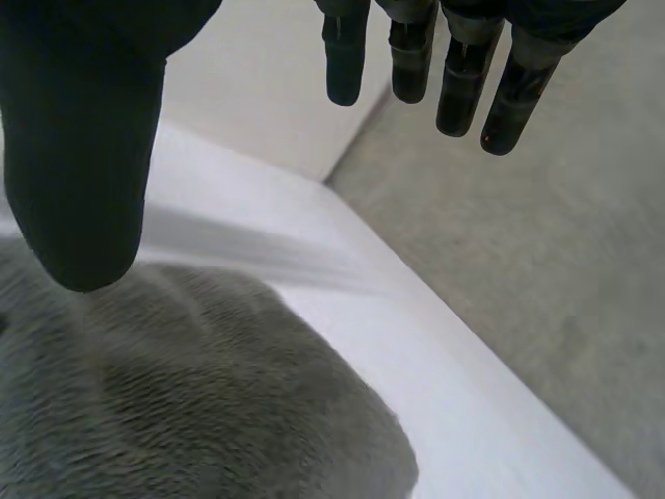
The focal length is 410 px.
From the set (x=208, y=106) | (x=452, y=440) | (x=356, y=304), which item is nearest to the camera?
(x=452, y=440)

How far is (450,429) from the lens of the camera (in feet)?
1.290

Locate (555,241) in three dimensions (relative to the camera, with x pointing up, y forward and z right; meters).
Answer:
(0.007, 0.640, 0.356)

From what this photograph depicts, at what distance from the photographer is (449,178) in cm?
78.1

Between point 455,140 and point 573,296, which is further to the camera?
point 455,140

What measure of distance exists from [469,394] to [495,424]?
4.1 centimetres

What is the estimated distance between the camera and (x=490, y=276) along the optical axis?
0.699 m

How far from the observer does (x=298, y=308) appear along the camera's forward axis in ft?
1.361

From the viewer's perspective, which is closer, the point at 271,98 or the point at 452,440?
the point at 452,440

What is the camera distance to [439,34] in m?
0.841

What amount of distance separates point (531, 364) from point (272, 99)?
2.102ft

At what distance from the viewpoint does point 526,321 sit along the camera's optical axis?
25.63 inches

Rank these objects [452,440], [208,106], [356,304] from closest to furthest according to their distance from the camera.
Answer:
1. [452,440]
2. [356,304]
3. [208,106]

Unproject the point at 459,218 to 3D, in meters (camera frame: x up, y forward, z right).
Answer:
(0.050, 0.753, 0.241)

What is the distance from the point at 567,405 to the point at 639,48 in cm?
54.0

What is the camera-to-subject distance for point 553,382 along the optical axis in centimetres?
61.2

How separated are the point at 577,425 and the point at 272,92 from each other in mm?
737

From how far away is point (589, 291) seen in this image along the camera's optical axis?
1.965 feet

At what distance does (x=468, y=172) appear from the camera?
75.6 centimetres

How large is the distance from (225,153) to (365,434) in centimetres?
57.2

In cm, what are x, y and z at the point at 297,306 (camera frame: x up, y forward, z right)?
(-6.1, 41.8, -3.2)

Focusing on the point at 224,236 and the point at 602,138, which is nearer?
the point at 224,236

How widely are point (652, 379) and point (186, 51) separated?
32.28 inches
